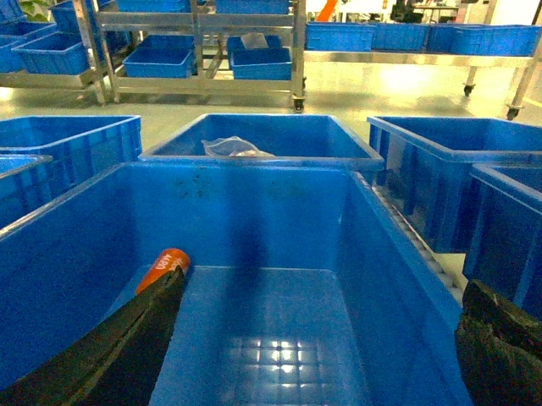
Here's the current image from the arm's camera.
the point at <257, 371> depth: 35 cm
nearer item, the point at <326, 329> vs the point at <330, 189>: the point at <326, 329>
the point at <91, 381> observed depth: 6 cm
